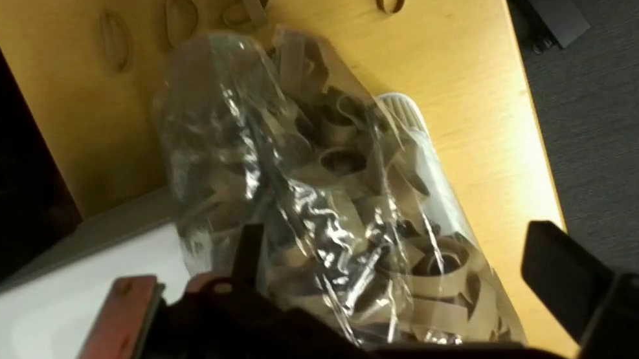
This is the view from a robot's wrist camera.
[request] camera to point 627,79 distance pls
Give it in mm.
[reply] Approx. 1156 mm
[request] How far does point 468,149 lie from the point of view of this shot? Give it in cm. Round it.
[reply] Approx. 44 cm
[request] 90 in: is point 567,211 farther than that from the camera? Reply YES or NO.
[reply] NO
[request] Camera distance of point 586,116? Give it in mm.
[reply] Approx. 1180 mm
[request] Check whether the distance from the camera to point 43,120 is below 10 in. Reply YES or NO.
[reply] NO
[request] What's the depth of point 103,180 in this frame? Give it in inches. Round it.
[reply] Approx. 19 in
